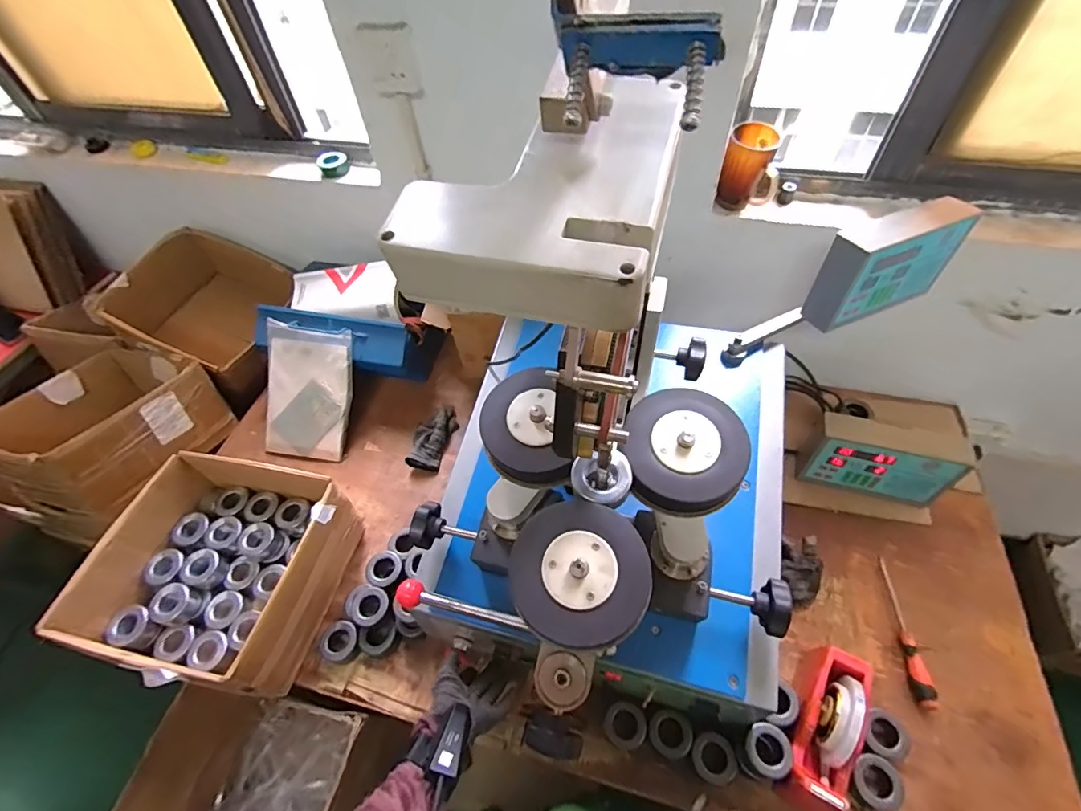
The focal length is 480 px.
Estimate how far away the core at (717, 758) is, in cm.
67.8
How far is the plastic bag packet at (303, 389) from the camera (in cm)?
102.7
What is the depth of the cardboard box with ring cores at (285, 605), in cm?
80.5
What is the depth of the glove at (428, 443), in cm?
103.7
